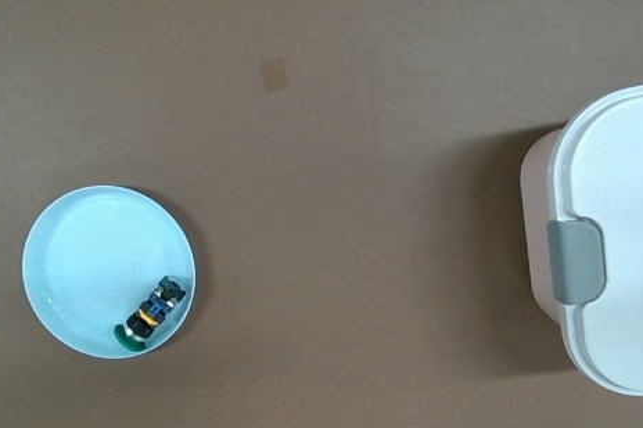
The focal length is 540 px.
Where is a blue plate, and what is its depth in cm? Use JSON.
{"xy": [87, 258], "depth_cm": 57.7}
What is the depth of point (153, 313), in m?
0.544
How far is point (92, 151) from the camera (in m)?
0.561
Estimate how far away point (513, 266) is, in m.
0.554
